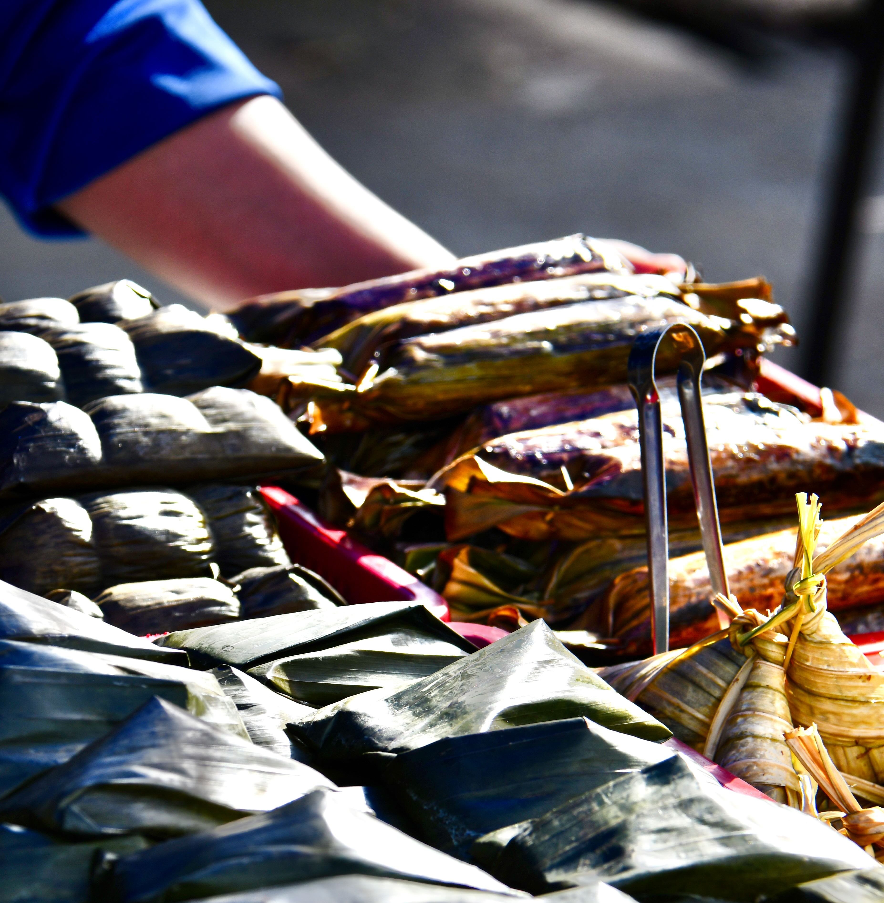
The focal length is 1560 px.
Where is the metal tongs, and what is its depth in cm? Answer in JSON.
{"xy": [655, 467], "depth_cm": 50.5}
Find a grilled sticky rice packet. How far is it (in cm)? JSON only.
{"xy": [524, 358], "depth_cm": 64.3}
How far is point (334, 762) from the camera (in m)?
0.428
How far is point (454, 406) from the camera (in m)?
0.644
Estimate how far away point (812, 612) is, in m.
0.481
